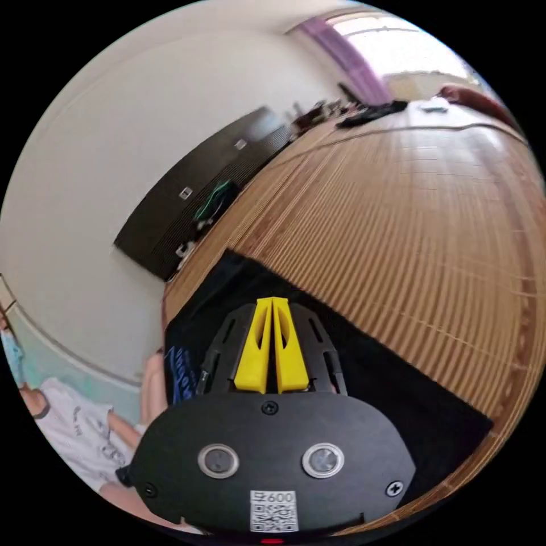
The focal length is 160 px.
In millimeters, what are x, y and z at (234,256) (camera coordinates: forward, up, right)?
(449, 68, -111)

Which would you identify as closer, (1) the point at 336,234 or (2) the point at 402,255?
(2) the point at 402,255

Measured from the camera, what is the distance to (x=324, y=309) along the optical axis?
0.186 meters

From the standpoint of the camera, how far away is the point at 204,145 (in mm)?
1469

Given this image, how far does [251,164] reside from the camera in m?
1.783

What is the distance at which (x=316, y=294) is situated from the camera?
0.673 feet

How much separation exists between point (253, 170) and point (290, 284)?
2.150 meters

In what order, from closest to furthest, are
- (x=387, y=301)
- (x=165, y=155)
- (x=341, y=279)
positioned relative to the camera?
(x=387, y=301) < (x=341, y=279) < (x=165, y=155)

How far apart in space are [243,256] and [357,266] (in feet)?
0.980

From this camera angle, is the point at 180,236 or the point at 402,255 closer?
the point at 402,255

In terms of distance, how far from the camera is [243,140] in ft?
5.425

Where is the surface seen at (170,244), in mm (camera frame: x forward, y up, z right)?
(1587, 405, -1168)

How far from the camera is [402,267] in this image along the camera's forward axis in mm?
139

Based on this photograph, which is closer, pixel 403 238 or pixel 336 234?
pixel 403 238

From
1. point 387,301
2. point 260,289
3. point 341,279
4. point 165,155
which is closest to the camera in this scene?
point 387,301

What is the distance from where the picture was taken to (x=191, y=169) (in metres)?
1.500

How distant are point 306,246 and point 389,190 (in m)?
0.173

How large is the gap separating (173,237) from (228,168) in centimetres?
107.8

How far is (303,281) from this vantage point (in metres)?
0.232

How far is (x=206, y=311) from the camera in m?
0.359

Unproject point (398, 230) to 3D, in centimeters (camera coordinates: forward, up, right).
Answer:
(15.9, 6.3, 15.7)

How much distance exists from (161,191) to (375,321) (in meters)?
2.157

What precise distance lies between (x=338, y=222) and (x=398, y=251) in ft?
0.392
